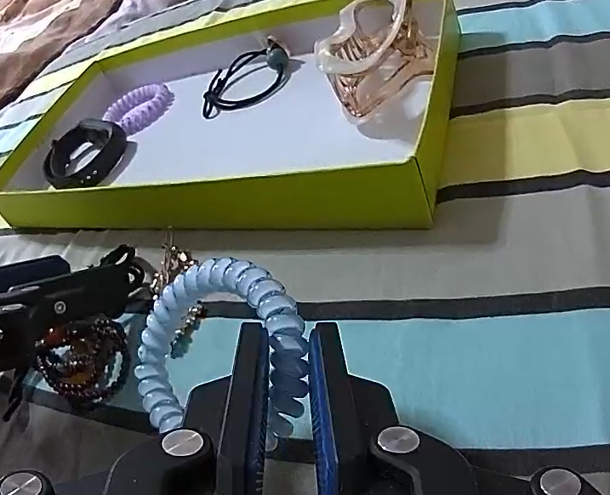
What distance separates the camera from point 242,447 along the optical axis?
0.076 metres

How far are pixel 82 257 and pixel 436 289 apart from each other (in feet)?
0.608

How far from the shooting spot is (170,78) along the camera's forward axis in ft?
1.183

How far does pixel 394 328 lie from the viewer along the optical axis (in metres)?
0.169

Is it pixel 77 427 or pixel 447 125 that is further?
pixel 447 125

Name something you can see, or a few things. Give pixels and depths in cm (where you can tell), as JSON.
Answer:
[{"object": "light blue coil hair tie", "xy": [201, 318]}, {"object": "lime-green tray", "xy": [219, 198], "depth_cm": 21.1}]

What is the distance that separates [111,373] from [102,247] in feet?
0.280

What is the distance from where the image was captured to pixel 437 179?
198 millimetres

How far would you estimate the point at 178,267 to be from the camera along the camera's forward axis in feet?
0.731

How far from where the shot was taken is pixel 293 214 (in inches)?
8.12

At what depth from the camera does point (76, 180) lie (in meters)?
0.288

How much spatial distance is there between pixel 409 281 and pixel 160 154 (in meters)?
0.179

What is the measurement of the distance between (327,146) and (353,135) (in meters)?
0.013

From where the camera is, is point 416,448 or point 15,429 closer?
point 416,448

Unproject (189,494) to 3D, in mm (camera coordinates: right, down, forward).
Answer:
(-16, 36, 70)

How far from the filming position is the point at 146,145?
30.6 cm

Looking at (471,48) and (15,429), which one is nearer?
(15,429)

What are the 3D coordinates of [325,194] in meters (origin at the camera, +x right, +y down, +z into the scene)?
(0.007, -0.019, 0.191)
